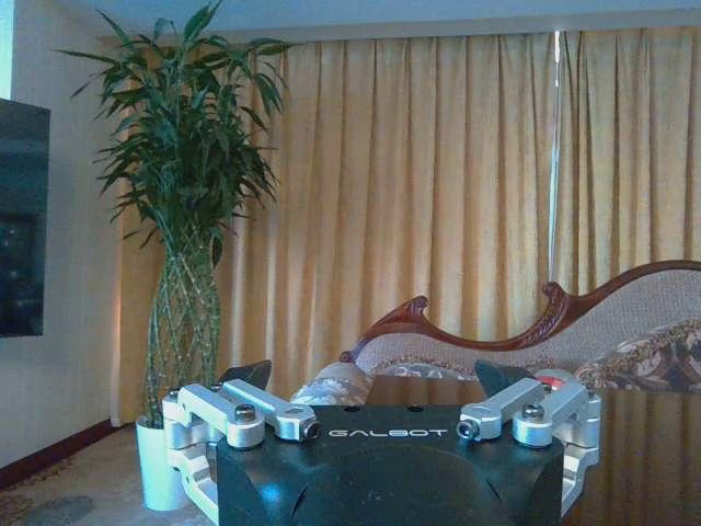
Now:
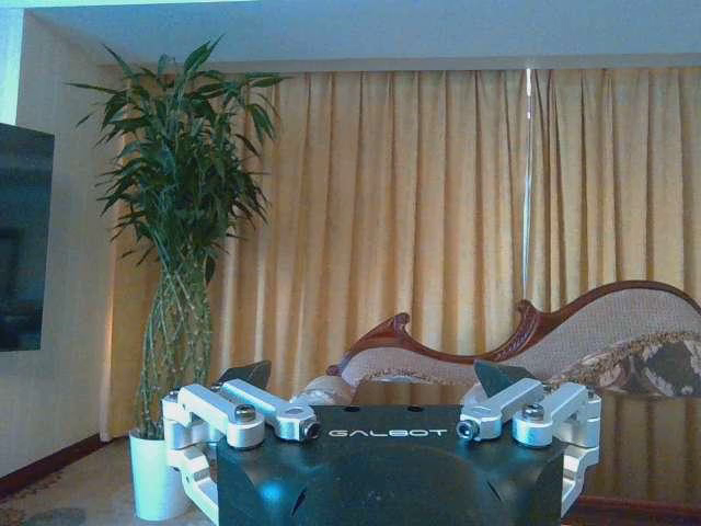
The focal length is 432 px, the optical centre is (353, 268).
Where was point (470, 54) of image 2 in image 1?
[494, 15]
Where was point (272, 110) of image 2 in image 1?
[280, 81]
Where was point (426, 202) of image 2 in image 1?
[445, 178]
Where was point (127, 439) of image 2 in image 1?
[135, 428]
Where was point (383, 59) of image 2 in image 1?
[399, 24]
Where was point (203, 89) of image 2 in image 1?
[206, 58]
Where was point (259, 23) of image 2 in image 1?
out of view
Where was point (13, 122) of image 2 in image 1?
[8, 96]
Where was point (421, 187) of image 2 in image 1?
[439, 163]
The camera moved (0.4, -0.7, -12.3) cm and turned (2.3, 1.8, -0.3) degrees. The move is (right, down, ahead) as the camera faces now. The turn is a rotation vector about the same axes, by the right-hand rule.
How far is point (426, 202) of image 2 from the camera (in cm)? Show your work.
In image 1: (445, 178)
Lens distortion: small
Without the rotation = (445, 178) rotated by (-2.3, -1.8, 0.3) degrees = (431, 197)
Parallax in x = 431 − 426 = 5 px, too small to triangulate
Depth ≈ 251.3 cm
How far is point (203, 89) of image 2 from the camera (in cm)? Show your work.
In image 1: (206, 58)
Lens distortion: small
Without the rotation = (206, 58) rotated by (-2.3, -1.8, 0.3) degrees = (195, 76)
Parallax in y = 76 − 89 = -13 px
Pixels from centre = 76 − 268 = -192 px
Depth = (focal length × move down − pixels from centre × move ahead) ÷ parallax = (432 × (-0.7) − (-192) × (-12.3)) ÷ (-13) = (-302.4 − 2361.6) ÷ (-13) = -2664 ÷ (-13) = 204.9 cm
